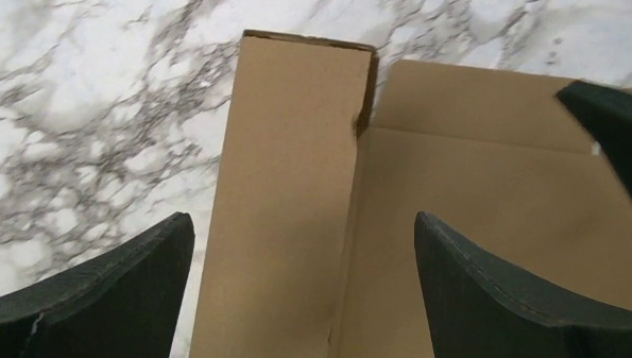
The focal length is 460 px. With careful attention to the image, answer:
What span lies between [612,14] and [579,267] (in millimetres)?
206

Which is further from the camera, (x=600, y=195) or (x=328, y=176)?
(x=600, y=195)

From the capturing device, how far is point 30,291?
8.6 centimetres

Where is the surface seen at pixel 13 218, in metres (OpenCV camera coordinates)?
(-0.269, 0.035, 0.413)

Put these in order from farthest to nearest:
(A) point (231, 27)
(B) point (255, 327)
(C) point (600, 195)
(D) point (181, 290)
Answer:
(A) point (231, 27)
(C) point (600, 195)
(B) point (255, 327)
(D) point (181, 290)

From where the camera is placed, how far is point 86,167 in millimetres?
408

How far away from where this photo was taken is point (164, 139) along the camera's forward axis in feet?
1.31

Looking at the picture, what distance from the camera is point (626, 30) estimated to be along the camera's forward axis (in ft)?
1.18

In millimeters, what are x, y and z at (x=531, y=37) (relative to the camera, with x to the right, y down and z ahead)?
(177, -116, 368)

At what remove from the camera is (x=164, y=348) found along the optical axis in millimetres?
124

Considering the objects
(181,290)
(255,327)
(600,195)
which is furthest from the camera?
(600,195)

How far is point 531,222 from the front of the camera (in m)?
0.36

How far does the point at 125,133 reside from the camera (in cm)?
40.5

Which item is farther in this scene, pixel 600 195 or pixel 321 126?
pixel 600 195

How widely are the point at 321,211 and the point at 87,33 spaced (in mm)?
335

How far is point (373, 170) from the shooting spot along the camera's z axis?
376mm

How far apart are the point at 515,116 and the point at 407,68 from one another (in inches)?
3.76

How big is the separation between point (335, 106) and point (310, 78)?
17 mm

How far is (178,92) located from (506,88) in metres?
0.28

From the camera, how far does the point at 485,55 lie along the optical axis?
0.37 metres

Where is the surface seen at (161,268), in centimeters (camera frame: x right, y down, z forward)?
(-4.0, 2.3, 12.0)

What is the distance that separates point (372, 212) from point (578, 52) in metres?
0.21

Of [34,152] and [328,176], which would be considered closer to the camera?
[328,176]
